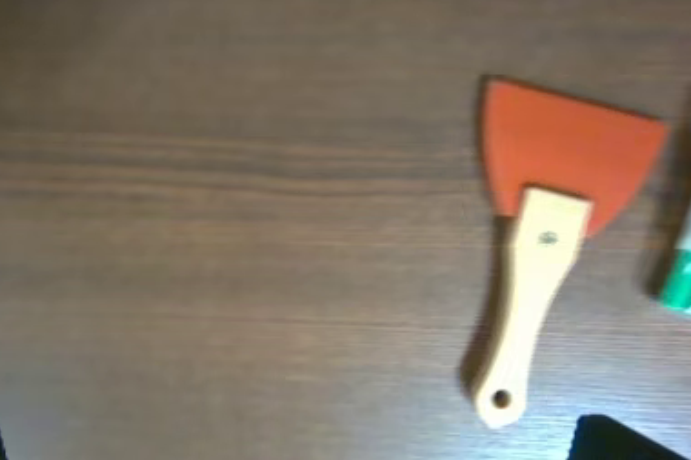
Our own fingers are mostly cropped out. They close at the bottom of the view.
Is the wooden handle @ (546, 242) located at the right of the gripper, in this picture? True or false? true
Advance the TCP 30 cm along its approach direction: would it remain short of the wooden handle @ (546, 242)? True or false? false
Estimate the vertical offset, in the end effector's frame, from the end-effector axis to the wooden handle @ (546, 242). 6.6 cm down
